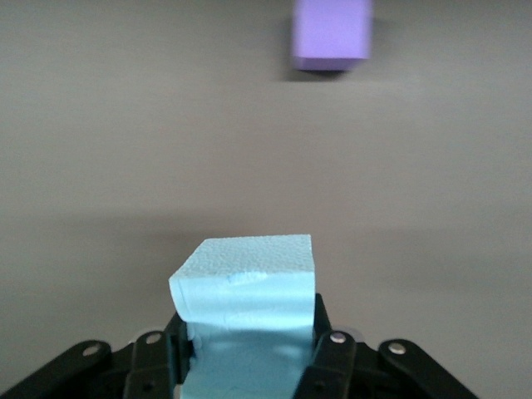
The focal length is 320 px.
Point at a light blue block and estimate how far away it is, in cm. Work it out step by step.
Pixel: (243, 291)
Edges: (181, 317), (312, 317)
Span in the image = 312 − 181 = 131 px
Real span ≈ 5.5 cm
Distance from the camera = focal length × real span / span in the image = 320 × 5.5 / 131 = 13.4 cm
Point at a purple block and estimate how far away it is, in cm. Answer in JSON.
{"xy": [331, 33], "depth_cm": 30.6}
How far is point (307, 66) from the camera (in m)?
0.340
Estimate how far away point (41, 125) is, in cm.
37.6
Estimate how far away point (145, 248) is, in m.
0.405
